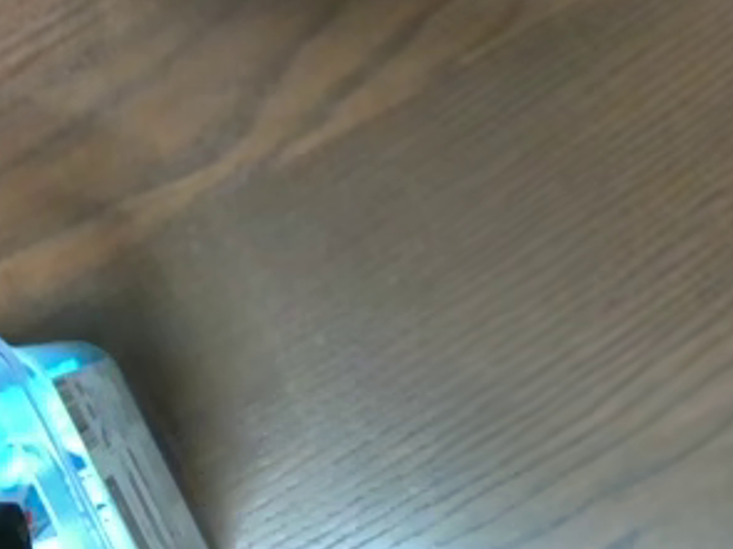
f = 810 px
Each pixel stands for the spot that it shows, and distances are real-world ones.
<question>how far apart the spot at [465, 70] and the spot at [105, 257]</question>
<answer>14.6 centimeters</answer>
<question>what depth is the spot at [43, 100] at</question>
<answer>29.9 centimeters</answer>
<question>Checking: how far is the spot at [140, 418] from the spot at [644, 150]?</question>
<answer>20.6 centimeters</answer>
